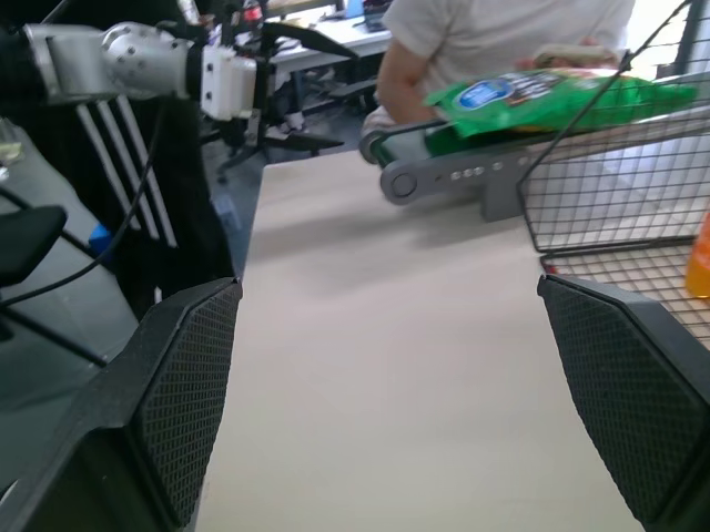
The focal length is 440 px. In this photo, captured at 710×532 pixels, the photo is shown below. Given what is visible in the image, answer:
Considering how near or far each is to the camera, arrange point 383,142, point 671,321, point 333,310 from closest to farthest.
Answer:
point 671,321 → point 333,310 → point 383,142

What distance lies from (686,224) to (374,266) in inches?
10.32

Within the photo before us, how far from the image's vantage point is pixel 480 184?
40.6 centimetres

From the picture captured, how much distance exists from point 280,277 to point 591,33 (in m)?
0.834

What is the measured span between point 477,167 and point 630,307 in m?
0.338

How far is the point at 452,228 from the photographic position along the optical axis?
412mm

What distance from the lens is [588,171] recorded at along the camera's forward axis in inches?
16.85

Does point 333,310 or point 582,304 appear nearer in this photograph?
point 582,304

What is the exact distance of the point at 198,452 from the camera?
0.071 m

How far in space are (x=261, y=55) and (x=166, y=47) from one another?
0.251 ft

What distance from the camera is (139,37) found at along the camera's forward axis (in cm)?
35.0

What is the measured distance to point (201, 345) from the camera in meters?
0.075

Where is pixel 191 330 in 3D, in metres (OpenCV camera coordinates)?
(-0.027, 0.011, 0.071)

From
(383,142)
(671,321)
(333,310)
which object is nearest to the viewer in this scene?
(671,321)

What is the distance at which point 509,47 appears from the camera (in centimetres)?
81.1

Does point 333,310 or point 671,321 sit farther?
point 333,310

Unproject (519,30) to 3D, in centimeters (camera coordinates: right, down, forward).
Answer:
(30.4, -43.3, 79.5)

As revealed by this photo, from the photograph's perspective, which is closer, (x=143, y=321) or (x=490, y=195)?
(x=143, y=321)

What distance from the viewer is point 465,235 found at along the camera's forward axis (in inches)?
15.75

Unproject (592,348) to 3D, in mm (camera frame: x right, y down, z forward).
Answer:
(44, 15, 80)

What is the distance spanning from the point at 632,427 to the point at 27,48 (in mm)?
444

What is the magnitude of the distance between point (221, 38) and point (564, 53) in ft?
1.638

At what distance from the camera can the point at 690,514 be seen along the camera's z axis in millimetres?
63
